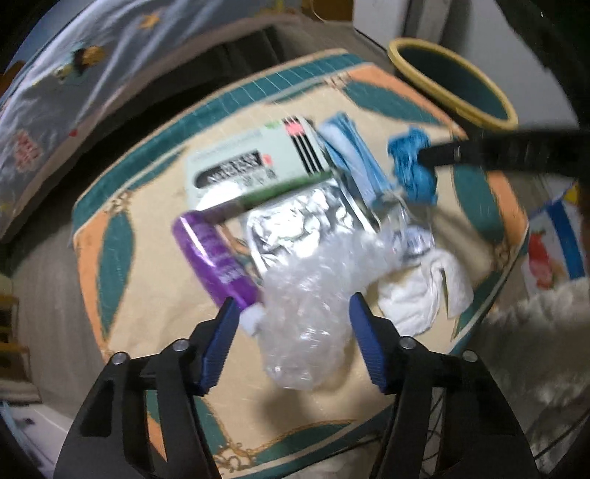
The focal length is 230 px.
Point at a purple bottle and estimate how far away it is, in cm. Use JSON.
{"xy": [224, 278], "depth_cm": 14.9}
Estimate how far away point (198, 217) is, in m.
0.17
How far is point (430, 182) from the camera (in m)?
0.14
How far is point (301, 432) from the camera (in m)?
0.13
